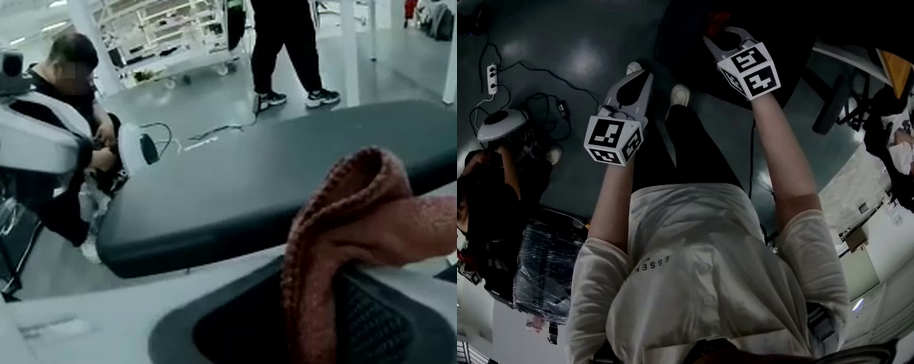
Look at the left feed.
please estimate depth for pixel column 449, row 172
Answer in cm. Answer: approximately 8.2 cm
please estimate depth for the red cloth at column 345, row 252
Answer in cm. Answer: approximately 8.1 cm
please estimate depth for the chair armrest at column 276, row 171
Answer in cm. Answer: approximately 11.5 cm
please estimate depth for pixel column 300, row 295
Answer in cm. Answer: approximately 8.7 cm
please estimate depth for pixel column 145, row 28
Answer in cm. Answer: approximately 319.8 cm
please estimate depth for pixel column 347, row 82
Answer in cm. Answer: approximately 96.1 cm
